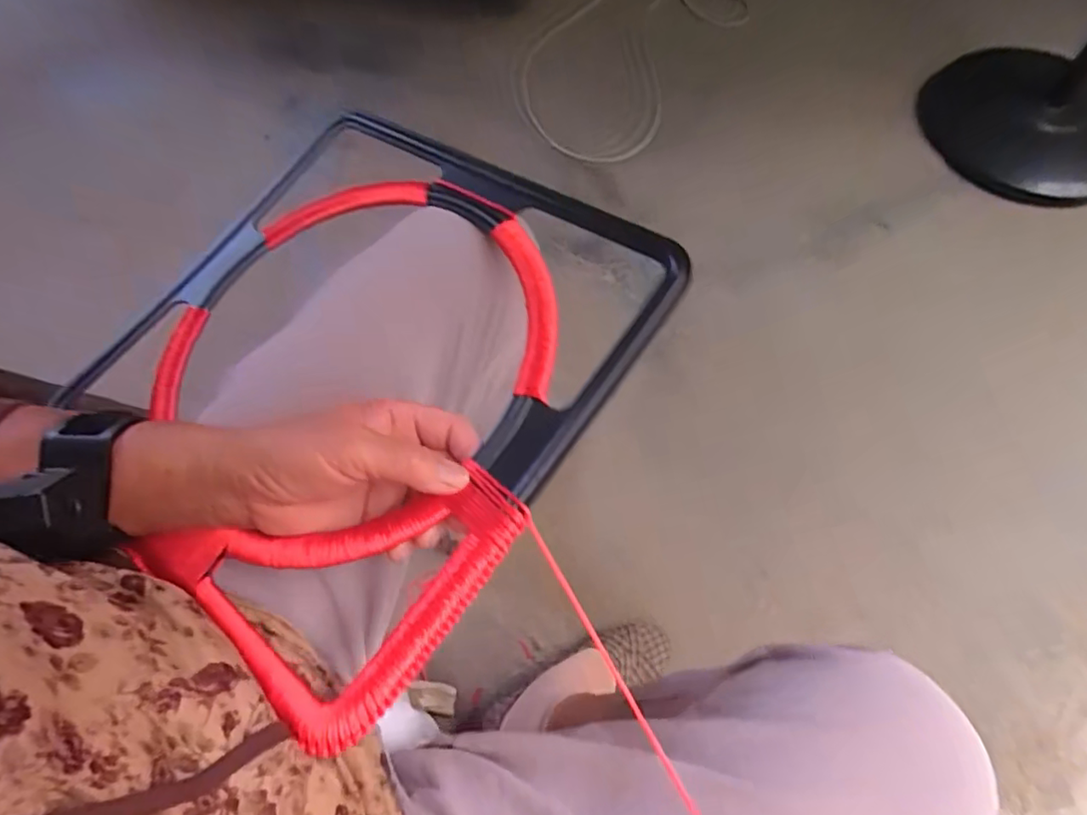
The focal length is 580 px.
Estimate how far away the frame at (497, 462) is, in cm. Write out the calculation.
Edges: (250, 673), (683, 247)
Physical size ~ 39.1 cm
Size in the image = sqrt((683 - 250)**2 + (673 - 247)**2) = 607 px
Distance = focal length * physical size / size in the image = 580 * 39.1 / 607 = 37.4 cm
